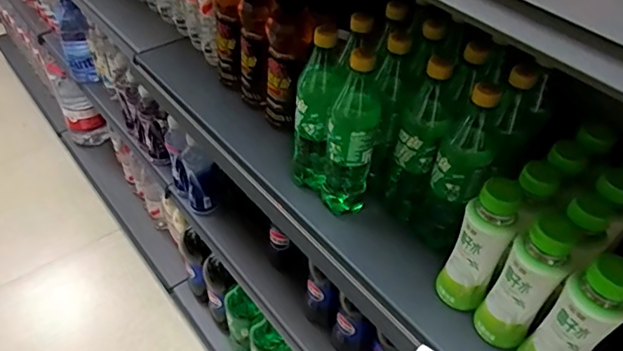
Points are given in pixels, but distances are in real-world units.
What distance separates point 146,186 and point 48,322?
1.701 feet

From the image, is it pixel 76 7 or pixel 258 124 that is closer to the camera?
pixel 258 124

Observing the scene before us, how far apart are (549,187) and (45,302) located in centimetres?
158.5

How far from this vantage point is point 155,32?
113.0 centimetres

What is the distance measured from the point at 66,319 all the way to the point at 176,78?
102.7cm

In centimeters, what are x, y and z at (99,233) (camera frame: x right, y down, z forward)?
(-76.4, 20.9, 181.6)

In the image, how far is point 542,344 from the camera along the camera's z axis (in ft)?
1.71

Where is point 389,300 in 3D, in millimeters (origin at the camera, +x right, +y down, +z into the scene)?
(102, 165, 661)

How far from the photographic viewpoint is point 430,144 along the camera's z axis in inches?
23.69

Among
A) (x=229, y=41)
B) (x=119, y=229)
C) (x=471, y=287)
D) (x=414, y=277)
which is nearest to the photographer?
(x=471, y=287)

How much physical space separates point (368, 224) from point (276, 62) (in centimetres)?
27.4

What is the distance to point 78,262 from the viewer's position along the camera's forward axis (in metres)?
1.74

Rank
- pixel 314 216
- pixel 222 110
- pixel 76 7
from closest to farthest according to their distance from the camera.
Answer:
pixel 314 216, pixel 222 110, pixel 76 7

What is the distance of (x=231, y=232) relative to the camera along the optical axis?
1167 millimetres

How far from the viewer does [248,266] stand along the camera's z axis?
1161mm

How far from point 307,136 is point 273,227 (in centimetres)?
38.0

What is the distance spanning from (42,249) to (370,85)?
1.58 metres

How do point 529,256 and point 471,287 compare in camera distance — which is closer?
point 529,256

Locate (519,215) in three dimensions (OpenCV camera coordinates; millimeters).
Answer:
(216, 41, 523)

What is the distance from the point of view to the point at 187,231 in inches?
52.27

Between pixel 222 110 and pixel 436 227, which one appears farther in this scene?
pixel 222 110

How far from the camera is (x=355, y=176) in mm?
678

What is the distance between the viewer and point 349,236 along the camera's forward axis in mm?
717
